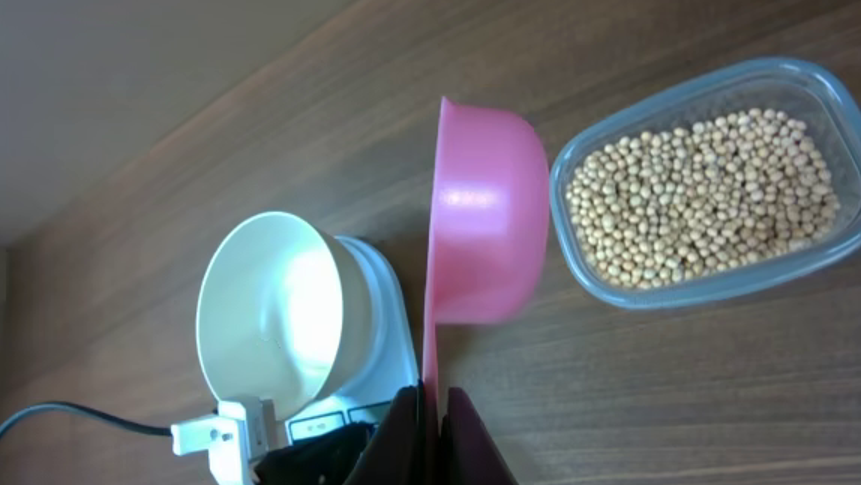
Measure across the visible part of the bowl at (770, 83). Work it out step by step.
True span ≈ 12.1 cm
Opposite edges: (681, 85), (754, 290)
Apparent span = √((754 − 681)² + (290 − 85)²) = 218 px
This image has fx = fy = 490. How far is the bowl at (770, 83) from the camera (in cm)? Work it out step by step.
Depth = focal length × true span / apparent span = 490 × 12.1 / 218 = 27.2 cm
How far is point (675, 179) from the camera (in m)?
0.297
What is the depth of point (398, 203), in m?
0.462
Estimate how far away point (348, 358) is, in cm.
36.2
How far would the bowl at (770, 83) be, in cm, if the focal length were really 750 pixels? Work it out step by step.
Depth = focal length × true span / apparent span = 750 × 12.1 / 218 = 41.6 cm
